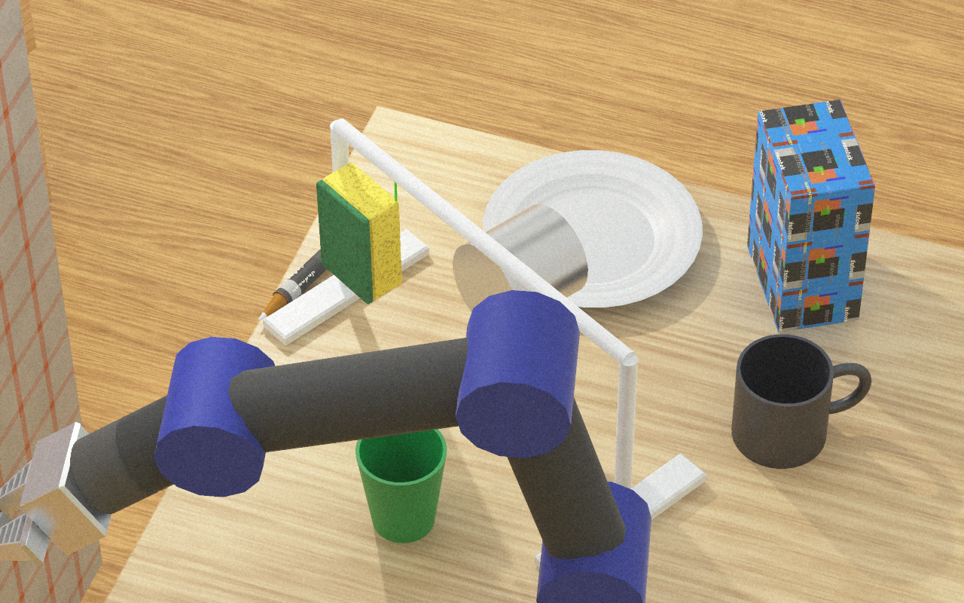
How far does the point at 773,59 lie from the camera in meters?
4.11

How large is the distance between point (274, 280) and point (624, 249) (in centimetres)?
118.6

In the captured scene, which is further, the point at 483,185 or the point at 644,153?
the point at 644,153

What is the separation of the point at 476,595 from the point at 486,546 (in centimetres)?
5.0

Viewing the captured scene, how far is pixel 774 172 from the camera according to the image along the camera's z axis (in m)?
2.59

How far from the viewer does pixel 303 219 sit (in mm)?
3918

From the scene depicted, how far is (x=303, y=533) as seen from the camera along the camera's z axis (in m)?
2.52

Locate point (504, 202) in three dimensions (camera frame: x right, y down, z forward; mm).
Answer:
(20, -86, 2747)

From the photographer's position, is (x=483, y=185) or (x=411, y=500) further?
(x=483, y=185)

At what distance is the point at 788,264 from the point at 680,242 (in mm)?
143

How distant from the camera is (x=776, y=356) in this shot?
8.436 feet

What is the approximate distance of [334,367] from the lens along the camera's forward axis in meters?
2.22

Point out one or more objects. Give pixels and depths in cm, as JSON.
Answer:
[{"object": "plate", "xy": [611, 220], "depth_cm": 274.6}, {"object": "sponge", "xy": [359, 232], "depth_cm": 253.8}]

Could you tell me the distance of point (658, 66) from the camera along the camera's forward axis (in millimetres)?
4105

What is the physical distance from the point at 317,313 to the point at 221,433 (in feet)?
1.44

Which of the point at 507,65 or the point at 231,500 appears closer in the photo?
the point at 231,500

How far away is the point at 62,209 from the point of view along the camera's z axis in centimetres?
393.2

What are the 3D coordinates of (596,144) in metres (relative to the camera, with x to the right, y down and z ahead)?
(0.145, -0.199, 4.007)
